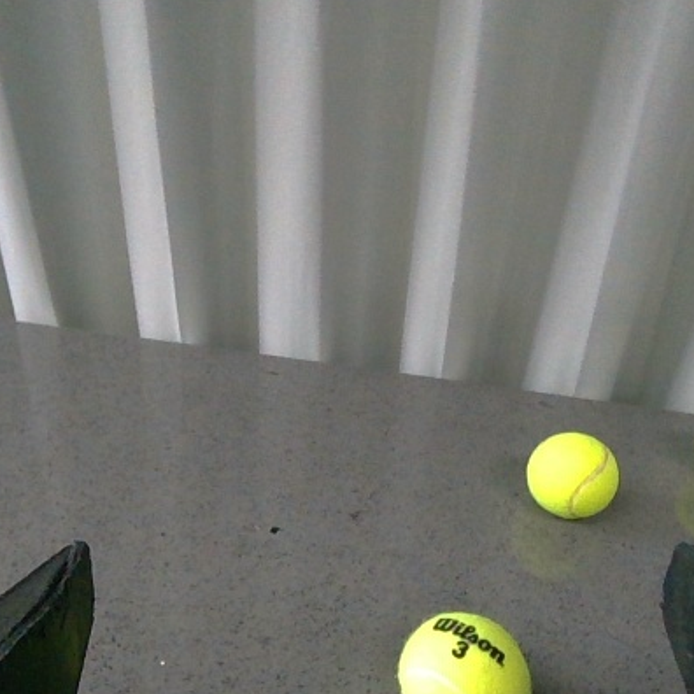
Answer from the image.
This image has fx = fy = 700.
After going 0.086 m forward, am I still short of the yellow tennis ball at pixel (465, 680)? yes
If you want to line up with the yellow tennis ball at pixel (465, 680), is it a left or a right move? Right!
